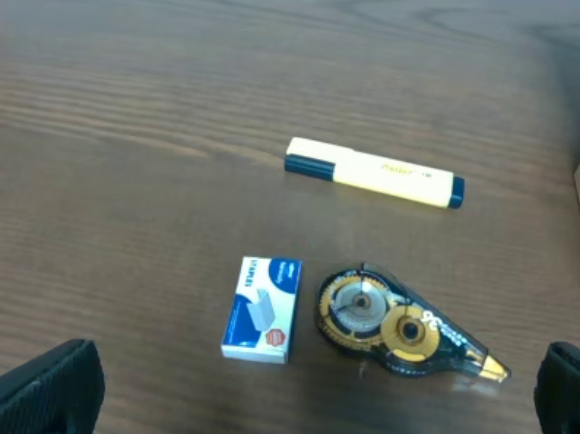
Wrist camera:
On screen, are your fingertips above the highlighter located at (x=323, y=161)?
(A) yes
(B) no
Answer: B
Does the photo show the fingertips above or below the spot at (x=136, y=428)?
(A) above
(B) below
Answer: A
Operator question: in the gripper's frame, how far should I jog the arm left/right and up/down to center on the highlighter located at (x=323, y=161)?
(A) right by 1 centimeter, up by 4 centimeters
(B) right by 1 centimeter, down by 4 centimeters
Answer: B
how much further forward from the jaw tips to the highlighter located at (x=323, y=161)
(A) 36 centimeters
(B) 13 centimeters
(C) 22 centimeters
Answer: C
